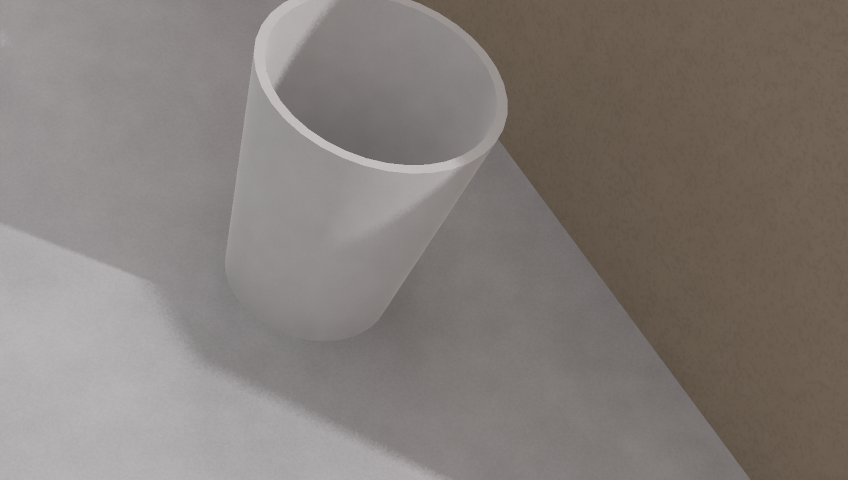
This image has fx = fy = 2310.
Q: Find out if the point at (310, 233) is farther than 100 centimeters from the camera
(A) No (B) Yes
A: (A) No
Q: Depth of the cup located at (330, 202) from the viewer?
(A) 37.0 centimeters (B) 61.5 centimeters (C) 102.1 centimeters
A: (B) 61.5 centimeters
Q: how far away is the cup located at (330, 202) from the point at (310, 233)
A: 1.6 centimeters.
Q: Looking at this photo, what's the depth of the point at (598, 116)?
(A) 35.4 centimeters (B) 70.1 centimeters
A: (B) 70.1 centimeters
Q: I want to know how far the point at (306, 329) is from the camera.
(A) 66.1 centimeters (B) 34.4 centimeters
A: (A) 66.1 centimeters
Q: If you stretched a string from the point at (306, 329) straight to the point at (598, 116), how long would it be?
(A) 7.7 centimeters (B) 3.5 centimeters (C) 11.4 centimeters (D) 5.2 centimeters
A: (C) 11.4 centimeters
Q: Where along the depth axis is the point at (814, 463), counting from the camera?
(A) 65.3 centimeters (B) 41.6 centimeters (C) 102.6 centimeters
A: (A) 65.3 centimeters
